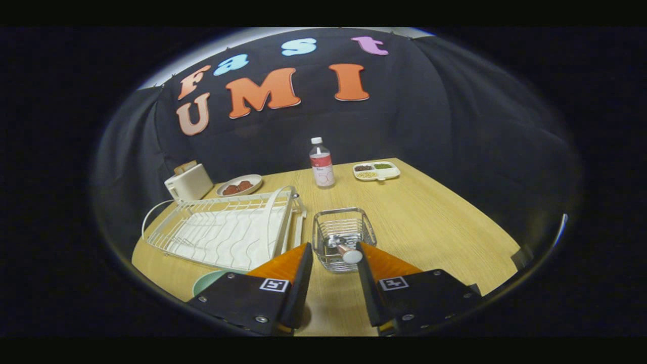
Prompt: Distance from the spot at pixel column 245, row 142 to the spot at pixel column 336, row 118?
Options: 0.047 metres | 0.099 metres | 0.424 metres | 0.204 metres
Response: 0.424 metres

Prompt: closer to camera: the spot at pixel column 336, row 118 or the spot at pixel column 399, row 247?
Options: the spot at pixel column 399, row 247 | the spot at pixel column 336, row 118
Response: the spot at pixel column 399, row 247

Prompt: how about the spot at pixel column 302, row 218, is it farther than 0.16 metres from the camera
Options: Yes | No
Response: Yes

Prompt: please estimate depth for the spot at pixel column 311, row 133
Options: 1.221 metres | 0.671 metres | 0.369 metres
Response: 0.671 metres

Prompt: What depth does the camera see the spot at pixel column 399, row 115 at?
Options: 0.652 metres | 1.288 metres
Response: 0.652 metres

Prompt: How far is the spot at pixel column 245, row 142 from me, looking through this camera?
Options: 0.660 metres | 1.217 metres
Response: 0.660 metres

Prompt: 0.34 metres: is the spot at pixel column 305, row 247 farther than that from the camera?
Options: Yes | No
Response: No

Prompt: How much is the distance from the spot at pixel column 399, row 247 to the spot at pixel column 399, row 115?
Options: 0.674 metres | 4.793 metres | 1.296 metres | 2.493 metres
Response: 0.674 metres

